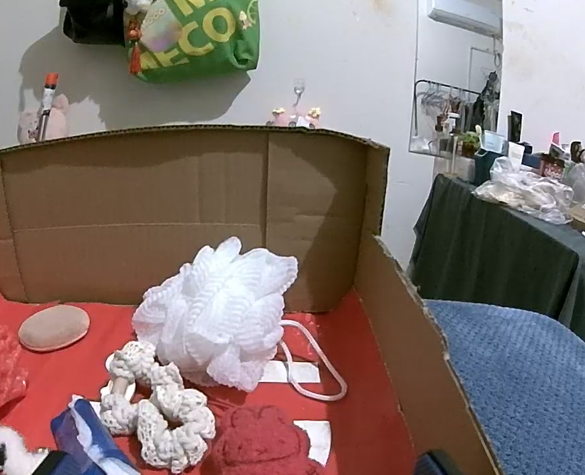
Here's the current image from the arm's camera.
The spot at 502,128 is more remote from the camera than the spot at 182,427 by 982 mm.
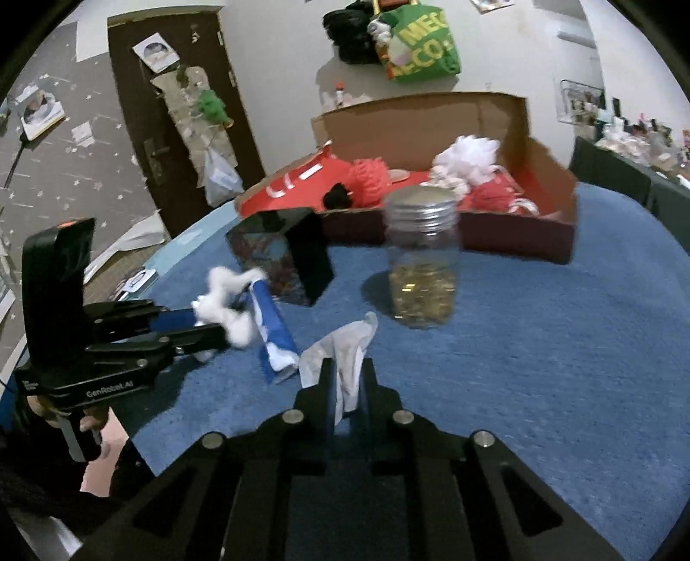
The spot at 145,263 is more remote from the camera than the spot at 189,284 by 171 mm.
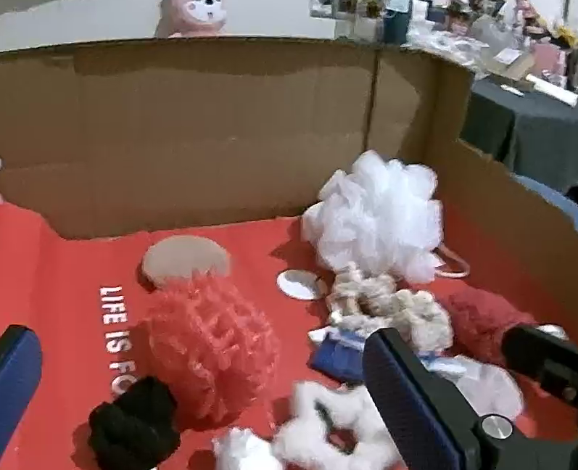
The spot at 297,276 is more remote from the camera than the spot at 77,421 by 118 mm.
